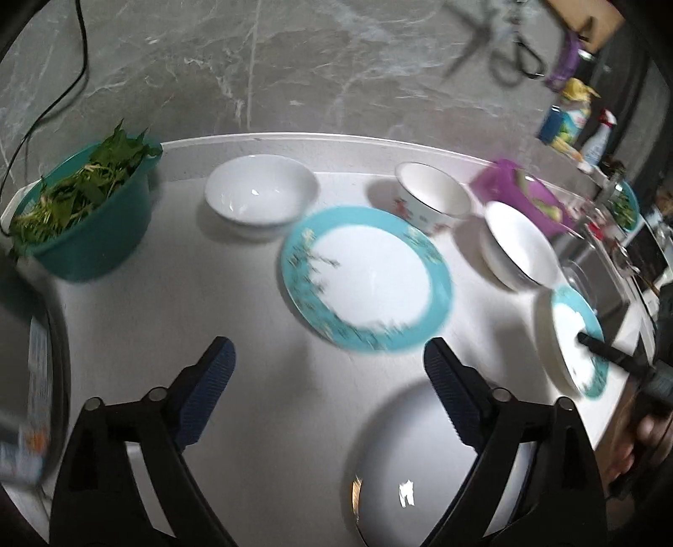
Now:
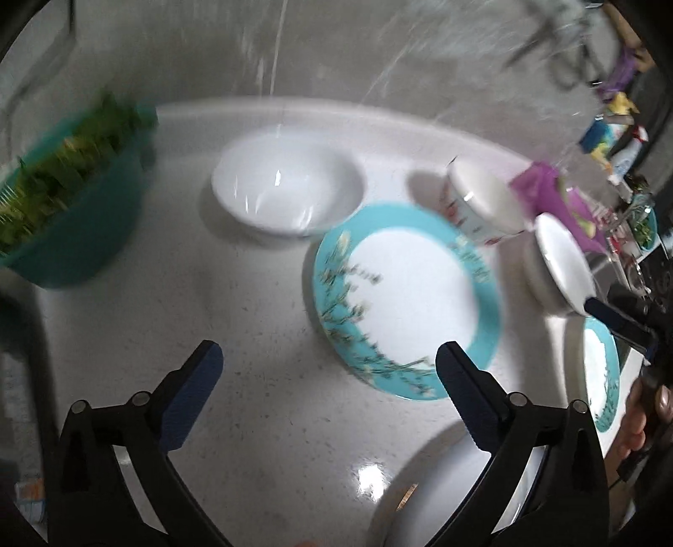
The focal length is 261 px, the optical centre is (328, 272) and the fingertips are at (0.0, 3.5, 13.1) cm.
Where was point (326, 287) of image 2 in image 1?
[293, 269]
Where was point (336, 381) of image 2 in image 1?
[303, 340]
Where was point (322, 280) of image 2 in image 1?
[290, 264]
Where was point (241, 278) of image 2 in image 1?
[228, 265]
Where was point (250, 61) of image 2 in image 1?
[230, 99]
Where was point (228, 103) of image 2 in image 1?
[214, 137]
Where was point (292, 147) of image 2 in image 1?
[265, 164]
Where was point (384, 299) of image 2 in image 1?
[343, 279]
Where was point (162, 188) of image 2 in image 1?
[166, 203]
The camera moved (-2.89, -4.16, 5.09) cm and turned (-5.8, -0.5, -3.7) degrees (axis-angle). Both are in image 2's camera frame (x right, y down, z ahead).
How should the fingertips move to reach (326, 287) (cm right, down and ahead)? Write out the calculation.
Same point in image 1: (293, 269)
Lens distortion: small
Corrected for the turn = (293, 269) rotated by (5.8, 0.5, 3.7) degrees = (296, 240)
Disparity in y = 240 − 287 = -47 px
Pixels from centre = 240 − 272 = -32 px
Depth = (focal length × move down − pixels from centre × move ahead) / disparity = (261 × (-4.16) − (-32) × 5.09) / (-47) = (-1085.76 − (-162.88)) / (-47) = -922.88 / (-47) = 19.6 cm
Right of the camera = (x − centre x) × depth / focal length = (326 − 328) × 19.6 / 261 = -0.2 cm
Down from the camera = (y − centre y) × depth / focal length = (287 − 272) × 19.6 / 261 = 1.1 cm
Offset = (right, down, depth) − fingertips = (-0.2, 1.1, 19.6) − (0.0, 3.5, 13.1) = (-0.2, -2.4, 6.5) cm
Between the fingers? no
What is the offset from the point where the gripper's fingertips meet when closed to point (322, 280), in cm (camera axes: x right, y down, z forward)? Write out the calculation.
Same point in image 1: (290, 264)
Lens distortion: small
Corrected for the turn = (290, 264) rotated by (5.8, 0.5, 3.7) degrees = (293, 235)
Disparity in y = 235 − 280 = -45 px
Pixels from centre = 235 − 272 = -37 px
Depth = (focal length × move down − pixels from centre × move ahead) / disparity = (261 × (-4.16) − (-37) × 5.09) / (-45) = (-1085.76 − (-188.33)) / (-45) = -897.43 / (-45) = 19.9 cm
Right of the camera = (x − centre x) × depth / focal length = (322 − 328) × 19.9 / 261 = -0.5 cm
Down from the camera = (y − centre y) × depth / focal length = (280 − 272) × 19.9 / 261 = 0.6 cm
Offset = (right, down, depth) − fingertips = (-0.5, 0.6, 19.9) − (0.0, 3.5, 13.1) = (-0.5, -2.9, 6.8) cm
Between the fingers? no
